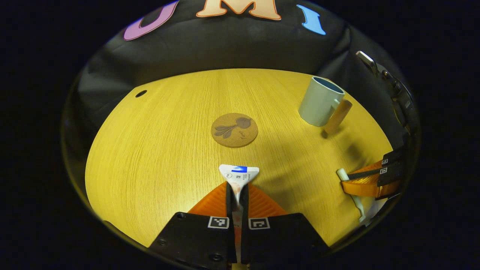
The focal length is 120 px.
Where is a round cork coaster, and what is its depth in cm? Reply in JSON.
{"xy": [234, 129], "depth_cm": 23.0}
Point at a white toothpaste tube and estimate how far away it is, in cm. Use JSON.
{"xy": [239, 173], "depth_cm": 14.7}
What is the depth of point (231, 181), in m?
0.136
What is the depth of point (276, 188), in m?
0.159
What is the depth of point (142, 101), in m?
0.316
